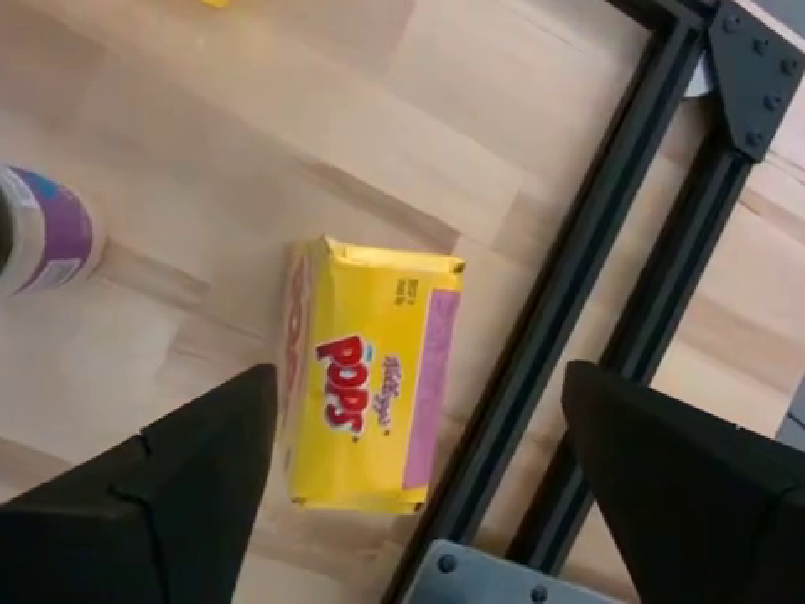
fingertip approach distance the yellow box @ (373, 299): 4 cm.
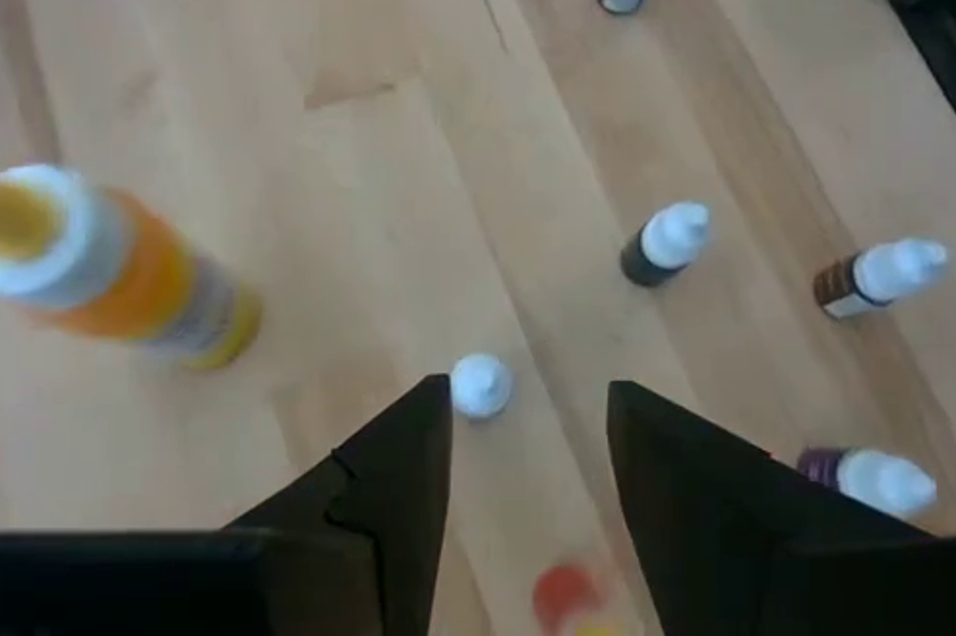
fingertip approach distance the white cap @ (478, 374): 6 cm.
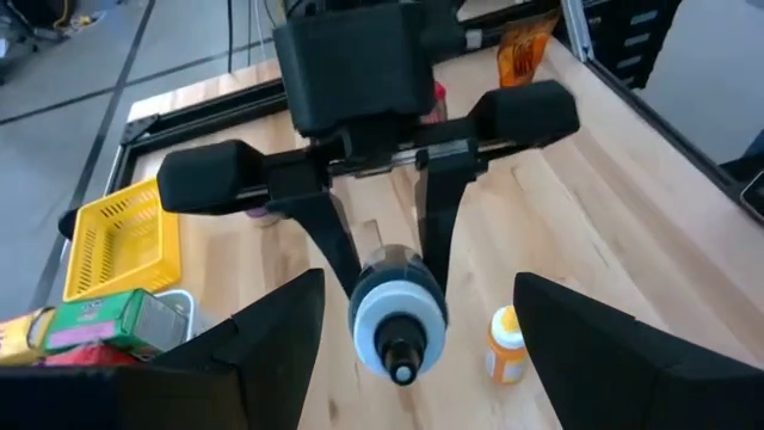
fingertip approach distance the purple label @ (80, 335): 15 cm.
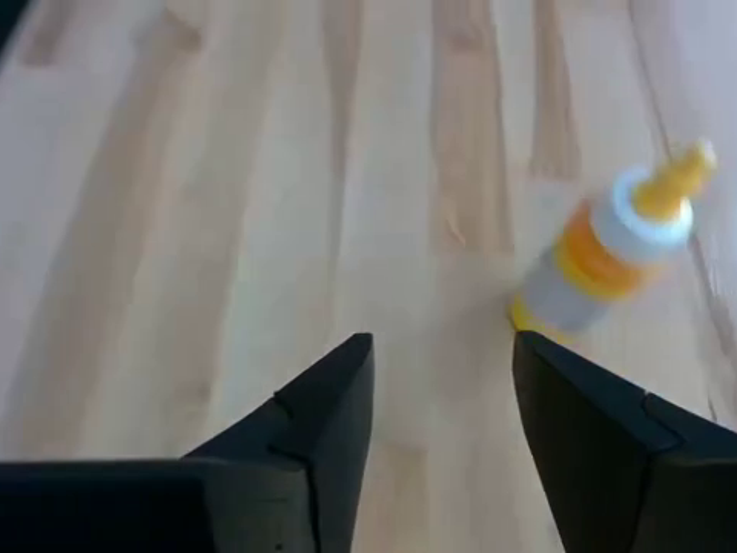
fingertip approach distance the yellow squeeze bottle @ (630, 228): 5 cm.
